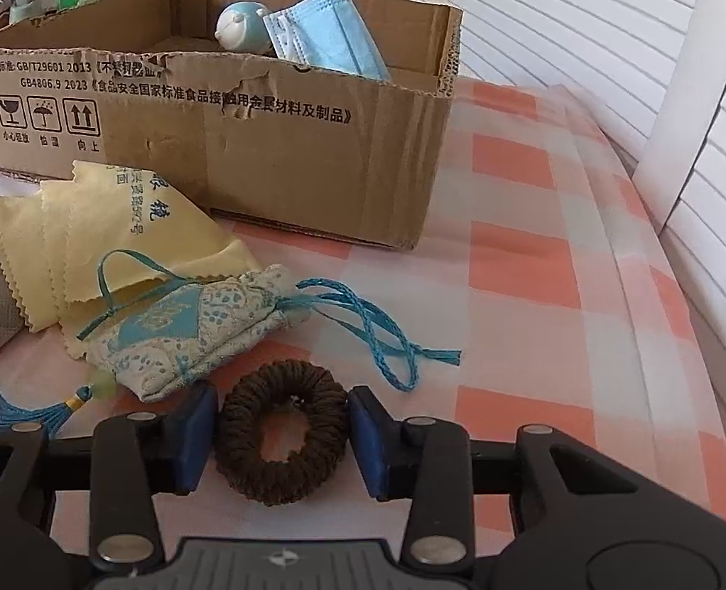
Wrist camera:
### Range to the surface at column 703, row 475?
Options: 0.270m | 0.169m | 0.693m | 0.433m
0.169m

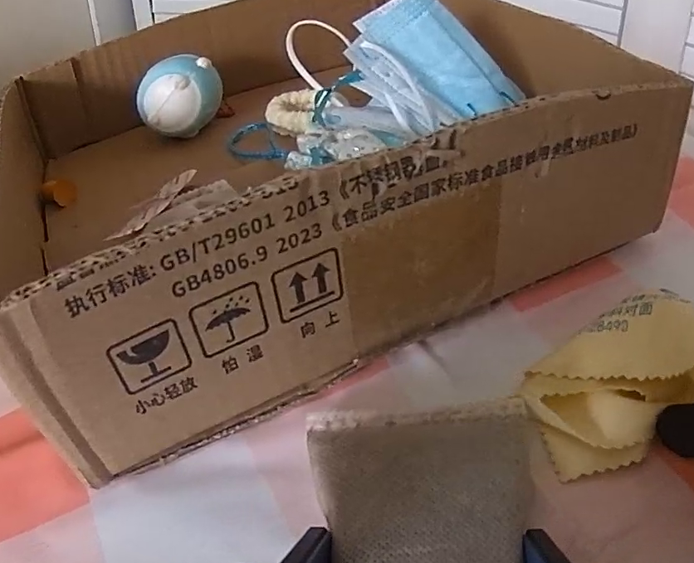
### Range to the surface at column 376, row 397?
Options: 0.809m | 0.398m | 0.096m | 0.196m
0.196m

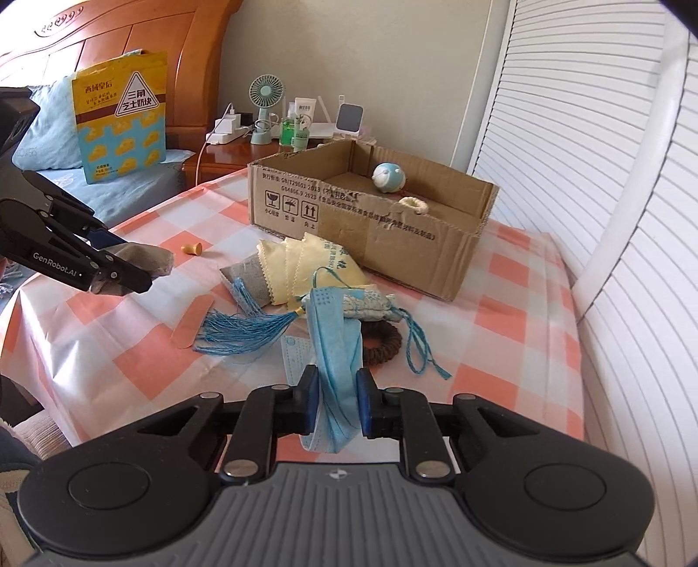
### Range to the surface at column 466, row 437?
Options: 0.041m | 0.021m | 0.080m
0.080m

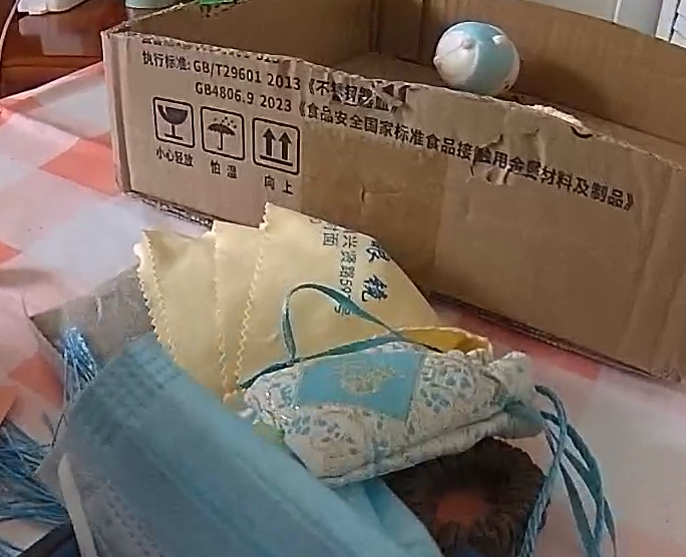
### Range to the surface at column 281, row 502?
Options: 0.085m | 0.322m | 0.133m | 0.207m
0.133m

